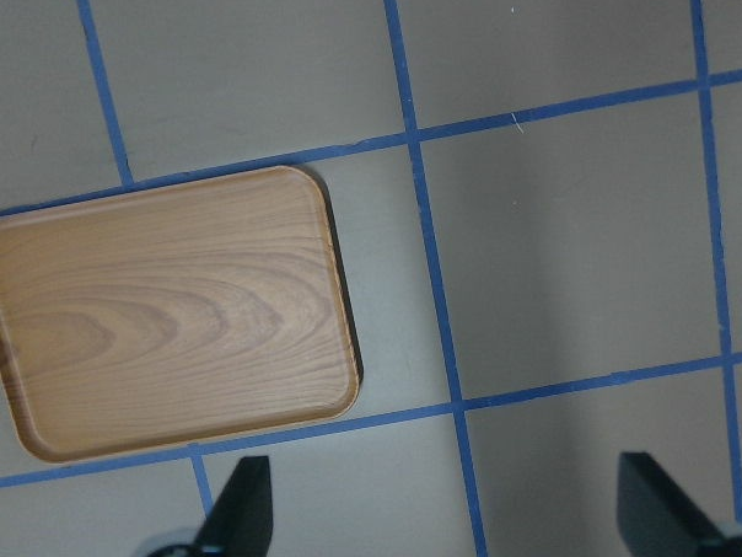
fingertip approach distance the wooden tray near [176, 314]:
13.2 inches
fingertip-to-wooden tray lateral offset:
8.1 inches left
